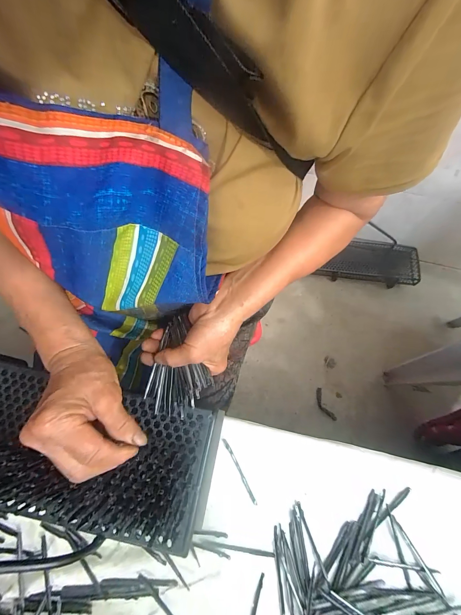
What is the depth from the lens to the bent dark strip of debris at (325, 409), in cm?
90.1
